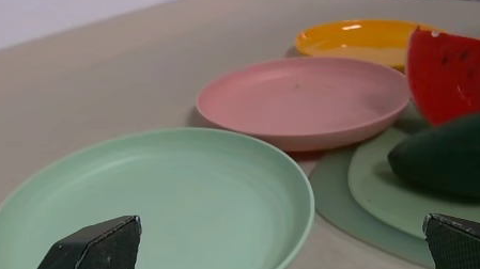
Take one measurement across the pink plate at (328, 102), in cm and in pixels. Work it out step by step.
Actual size ≈ 17.7 cm
Endpoints: (198, 108), (408, 99)
Size in the image = √((408 − 198)² + (108 − 99)²) = 210 px
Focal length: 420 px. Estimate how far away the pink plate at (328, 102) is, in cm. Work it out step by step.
Depth = focal length × actual size ÷ size in the image = 420 × 17.7 ÷ 210 = 35.4 cm
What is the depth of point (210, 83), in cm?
40.9
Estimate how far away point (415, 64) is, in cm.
32.9
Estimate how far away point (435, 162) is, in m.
0.26
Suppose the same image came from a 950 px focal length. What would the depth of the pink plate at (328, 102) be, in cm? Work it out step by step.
Depth = focal length × actual size ÷ size in the image = 950 × 17.7 ÷ 210 = 80.1 cm
